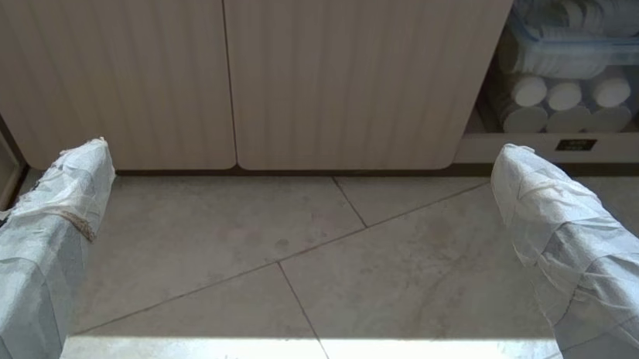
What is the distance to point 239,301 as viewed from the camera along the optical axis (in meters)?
0.872

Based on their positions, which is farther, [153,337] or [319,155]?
[319,155]

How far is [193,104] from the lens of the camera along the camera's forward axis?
0.874 meters

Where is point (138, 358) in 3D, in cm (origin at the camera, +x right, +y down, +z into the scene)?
(-29.4, 29.1, 78.5)

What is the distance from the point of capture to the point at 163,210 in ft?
3.259

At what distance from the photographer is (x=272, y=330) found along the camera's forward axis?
0.841 meters

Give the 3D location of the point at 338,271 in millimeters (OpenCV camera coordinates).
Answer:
(32, 169, 929)

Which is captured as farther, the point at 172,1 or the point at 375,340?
the point at 375,340

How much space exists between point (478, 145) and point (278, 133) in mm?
401

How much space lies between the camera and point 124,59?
2.601 ft

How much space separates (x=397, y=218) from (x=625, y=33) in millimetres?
566

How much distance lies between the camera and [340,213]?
102.0 cm

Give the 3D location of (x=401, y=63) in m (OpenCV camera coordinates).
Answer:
(0.130, -0.187, 0.839)

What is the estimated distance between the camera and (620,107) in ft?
3.378

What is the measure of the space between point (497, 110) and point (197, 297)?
69.1cm

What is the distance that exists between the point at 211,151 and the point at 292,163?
162 mm

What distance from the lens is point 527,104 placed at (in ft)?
3.303

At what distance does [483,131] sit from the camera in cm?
104.3

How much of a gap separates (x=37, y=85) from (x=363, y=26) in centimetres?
55.5

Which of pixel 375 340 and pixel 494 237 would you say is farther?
pixel 494 237

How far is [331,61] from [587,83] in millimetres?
498

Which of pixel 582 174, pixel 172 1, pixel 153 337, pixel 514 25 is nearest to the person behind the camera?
pixel 172 1

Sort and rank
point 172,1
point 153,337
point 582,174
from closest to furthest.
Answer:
point 172,1 → point 153,337 → point 582,174
